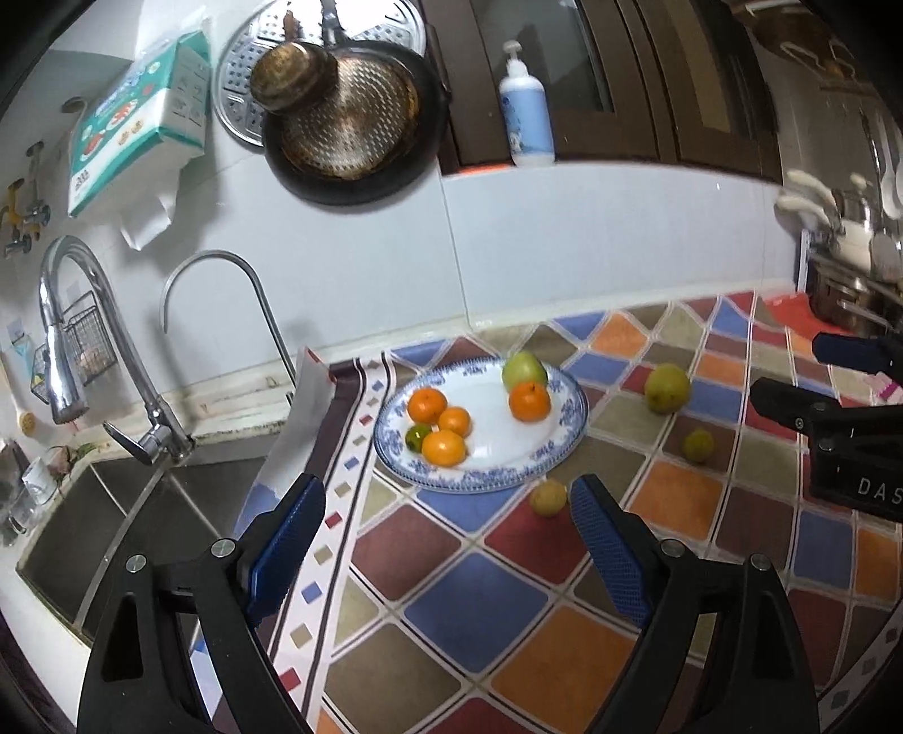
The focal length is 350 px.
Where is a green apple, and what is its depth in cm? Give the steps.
Position in the image: (524, 368)
Edges: (501, 374), (543, 366)
Apparent span = √((543 - 501)² + (374 - 366)²) = 43 px
Physical span ≈ 4.5 cm
Depth = focal length × physical span / apparent span = 350 × 4.5 / 43 = 36.6 cm
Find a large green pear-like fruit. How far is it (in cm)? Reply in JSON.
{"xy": [667, 388], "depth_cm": 27.9}
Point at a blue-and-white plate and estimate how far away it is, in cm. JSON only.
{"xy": [559, 446], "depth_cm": 28.5}
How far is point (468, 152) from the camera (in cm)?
41.1
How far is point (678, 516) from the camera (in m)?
0.202
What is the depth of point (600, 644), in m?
0.144
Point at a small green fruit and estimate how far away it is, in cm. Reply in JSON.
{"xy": [698, 445], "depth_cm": 22.9}
